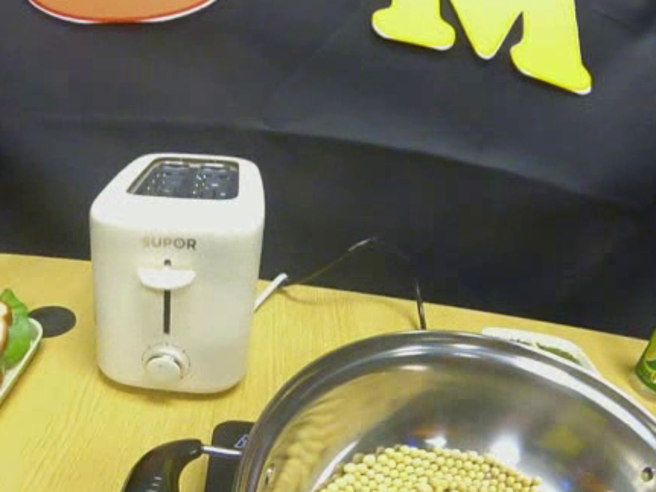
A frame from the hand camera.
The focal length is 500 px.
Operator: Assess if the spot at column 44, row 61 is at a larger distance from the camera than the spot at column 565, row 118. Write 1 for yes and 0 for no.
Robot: 0
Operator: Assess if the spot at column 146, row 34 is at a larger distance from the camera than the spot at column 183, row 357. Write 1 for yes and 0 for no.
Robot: 1
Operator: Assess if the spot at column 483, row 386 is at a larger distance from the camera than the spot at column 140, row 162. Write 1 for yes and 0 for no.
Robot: 0
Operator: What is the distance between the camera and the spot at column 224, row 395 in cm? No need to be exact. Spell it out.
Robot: Thirty-six centimetres
